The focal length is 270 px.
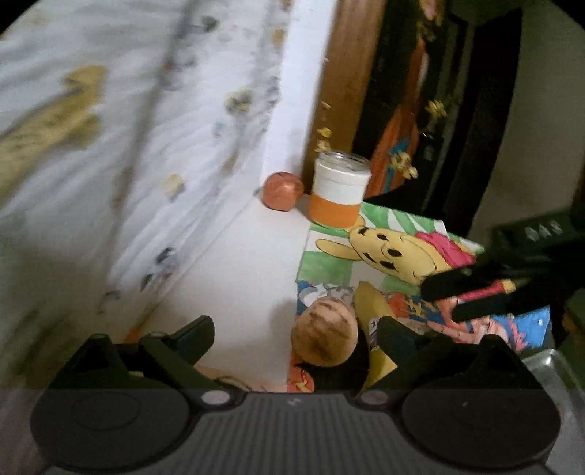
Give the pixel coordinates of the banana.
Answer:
(375, 314)

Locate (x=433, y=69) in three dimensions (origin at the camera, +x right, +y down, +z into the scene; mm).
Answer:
(633, -839, 902)

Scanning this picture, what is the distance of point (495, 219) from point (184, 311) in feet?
5.124

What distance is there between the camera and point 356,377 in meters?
0.195

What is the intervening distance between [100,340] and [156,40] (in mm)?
127

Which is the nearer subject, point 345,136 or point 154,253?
point 154,253

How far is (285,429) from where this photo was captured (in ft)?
0.158

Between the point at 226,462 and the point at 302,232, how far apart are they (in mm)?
357

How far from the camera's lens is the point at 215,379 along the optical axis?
0.569 feet

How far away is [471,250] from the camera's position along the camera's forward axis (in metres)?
0.456

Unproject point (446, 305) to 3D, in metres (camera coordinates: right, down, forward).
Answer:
(0.179, 0.061, 0.279)

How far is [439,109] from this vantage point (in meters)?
0.273

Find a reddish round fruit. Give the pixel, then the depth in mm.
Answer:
[282,190], 409 mm

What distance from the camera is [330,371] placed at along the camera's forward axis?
0.198 metres

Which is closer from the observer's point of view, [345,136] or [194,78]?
[194,78]

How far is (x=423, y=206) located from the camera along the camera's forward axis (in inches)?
90.13

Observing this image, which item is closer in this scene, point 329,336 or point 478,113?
point 329,336

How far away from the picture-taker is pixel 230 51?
6.23 inches

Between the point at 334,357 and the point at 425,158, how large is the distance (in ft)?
6.088
